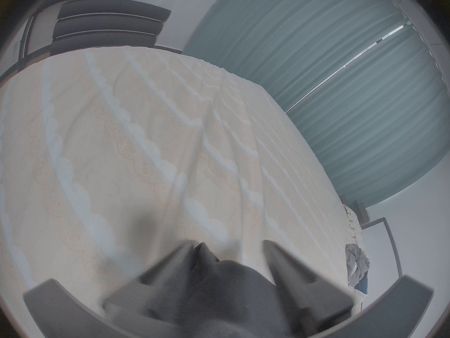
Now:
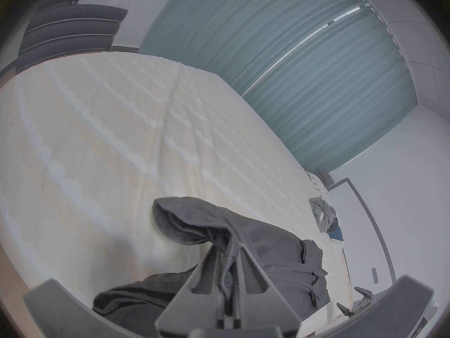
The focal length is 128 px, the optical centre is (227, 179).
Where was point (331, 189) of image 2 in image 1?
[365, 228]
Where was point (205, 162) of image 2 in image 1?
[248, 242]
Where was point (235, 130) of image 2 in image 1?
[286, 165]
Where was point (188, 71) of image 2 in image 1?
[233, 80]
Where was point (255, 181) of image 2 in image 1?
[303, 247]
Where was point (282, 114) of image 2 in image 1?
[326, 136]
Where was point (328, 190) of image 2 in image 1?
[363, 229]
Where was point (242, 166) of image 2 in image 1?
[292, 228]
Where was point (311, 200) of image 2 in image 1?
[347, 247]
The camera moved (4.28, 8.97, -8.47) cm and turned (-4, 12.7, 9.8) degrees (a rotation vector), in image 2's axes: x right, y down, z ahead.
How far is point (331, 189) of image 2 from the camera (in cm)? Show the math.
Match in image 1: (365, 228)
Lens distortion: too large to triangulate
Depth ~ 146.3 cm
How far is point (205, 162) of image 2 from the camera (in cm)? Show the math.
Match in image 1: (248, 242)
Lens distortion: small
With the camera's turn undone = (248, 242) rotated by (4, -12.7, -9.8) degrees = (229, 228)
Disparity in y = 228 - 162 = 66 px
Pixels from centre = 228 - 179 = 49 px
Depth = (focal length * move down - pixels from centre * move ahead) / disparity = (128 * 8.97 - 49 * (-8.47)) / 66 = (1148.16 - (-415.03)) / 66 = 1563.19 / 66 = 23.7 cm
